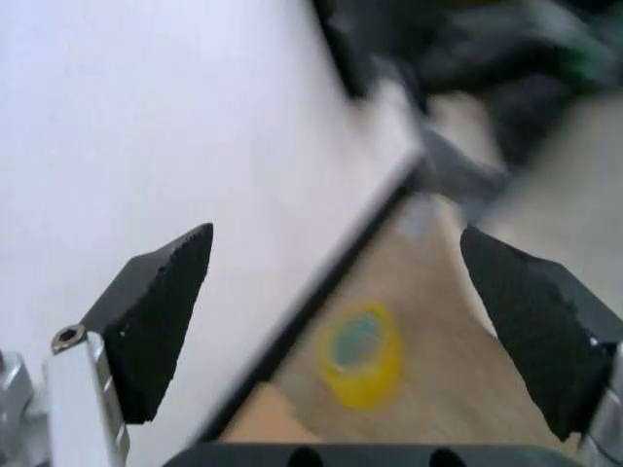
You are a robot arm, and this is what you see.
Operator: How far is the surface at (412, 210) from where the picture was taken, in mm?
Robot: approximately 648 mm
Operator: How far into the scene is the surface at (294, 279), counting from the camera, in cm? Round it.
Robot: approximately 57 cm
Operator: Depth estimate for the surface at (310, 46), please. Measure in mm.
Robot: approximately 540 mm
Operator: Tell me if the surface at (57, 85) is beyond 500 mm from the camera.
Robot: no
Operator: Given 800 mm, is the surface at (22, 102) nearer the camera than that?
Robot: yes
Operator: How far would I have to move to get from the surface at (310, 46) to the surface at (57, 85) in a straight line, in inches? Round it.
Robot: approximately 14 in
